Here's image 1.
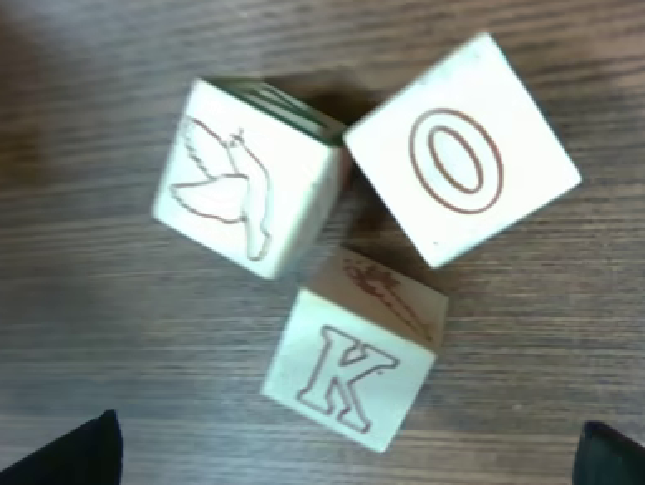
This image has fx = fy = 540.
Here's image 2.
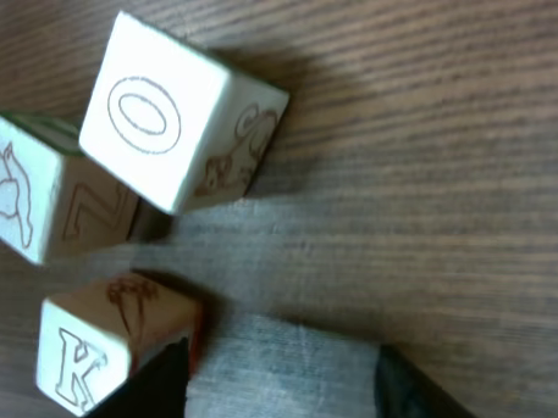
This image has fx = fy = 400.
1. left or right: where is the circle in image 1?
right
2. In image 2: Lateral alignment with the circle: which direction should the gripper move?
left
